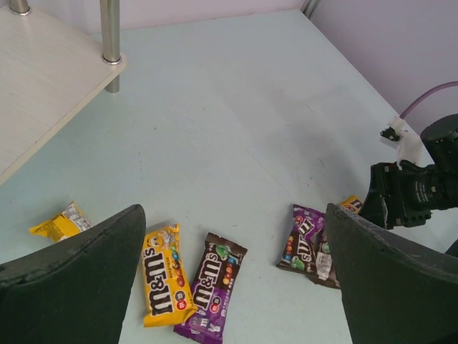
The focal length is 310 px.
gripper left of the purple candy bag at (201, 329)?
Answer:
no
Based on the image, should the gripper go left or right to retreat from the yellow packet at (172, 307)?
Answer:
right
